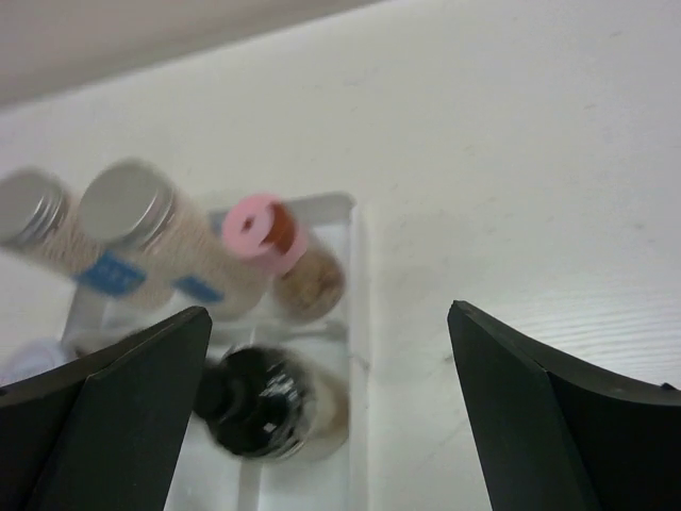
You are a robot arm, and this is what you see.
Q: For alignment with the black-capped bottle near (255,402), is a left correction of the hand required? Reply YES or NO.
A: YES.
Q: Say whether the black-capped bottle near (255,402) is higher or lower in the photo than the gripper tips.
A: Lower.
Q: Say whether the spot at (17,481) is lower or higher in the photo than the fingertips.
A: Lower.
